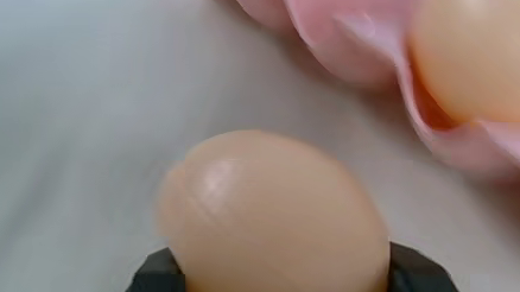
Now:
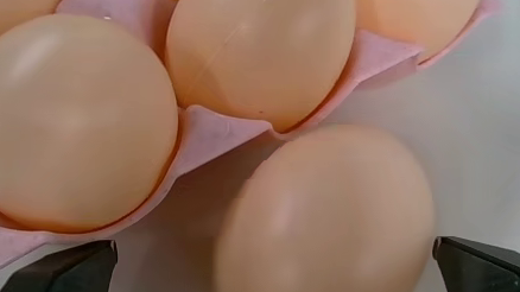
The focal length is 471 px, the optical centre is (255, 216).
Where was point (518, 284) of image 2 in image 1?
on the gripper
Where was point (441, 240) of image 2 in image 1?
on the gripper
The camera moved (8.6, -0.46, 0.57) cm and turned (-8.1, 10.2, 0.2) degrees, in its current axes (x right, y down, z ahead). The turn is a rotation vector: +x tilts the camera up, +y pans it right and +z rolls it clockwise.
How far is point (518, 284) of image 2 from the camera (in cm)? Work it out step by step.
In image 1: it moves with the camera, so can't triangulate
Depth ≈ 7.1 cm
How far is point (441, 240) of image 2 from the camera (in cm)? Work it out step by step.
In image 1: it moves with the camera, so can't triangulate
Depth ≈ 9.6 cm
